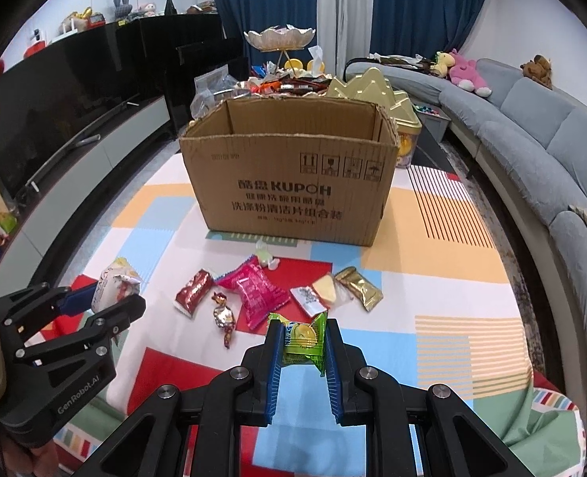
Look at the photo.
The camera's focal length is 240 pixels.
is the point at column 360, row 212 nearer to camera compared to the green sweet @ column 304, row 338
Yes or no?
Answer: no
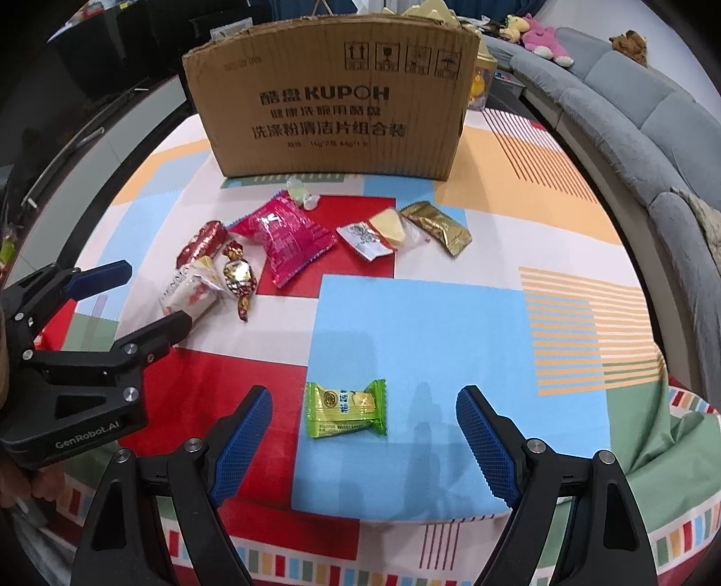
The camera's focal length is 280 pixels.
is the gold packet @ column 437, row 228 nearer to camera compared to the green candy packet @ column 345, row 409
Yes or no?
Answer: no
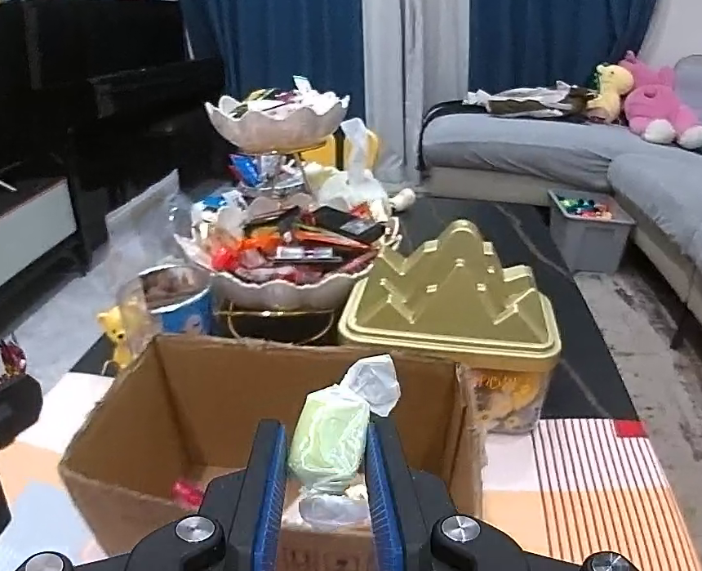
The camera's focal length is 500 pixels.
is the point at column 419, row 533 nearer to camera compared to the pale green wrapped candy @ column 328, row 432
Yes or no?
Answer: yes
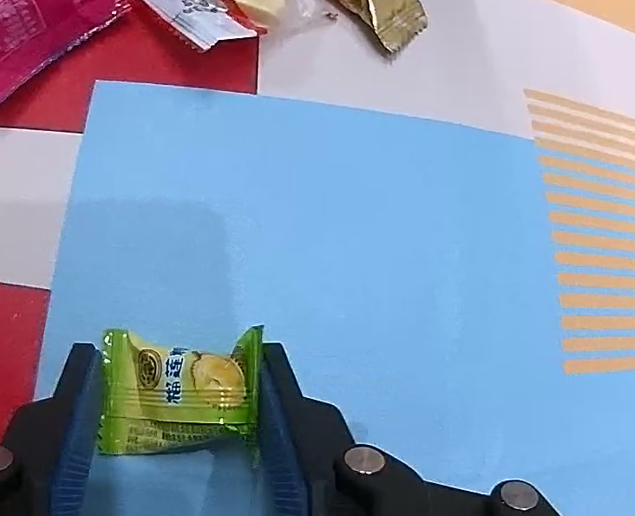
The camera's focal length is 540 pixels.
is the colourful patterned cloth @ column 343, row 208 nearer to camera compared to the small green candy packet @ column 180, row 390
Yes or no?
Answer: no
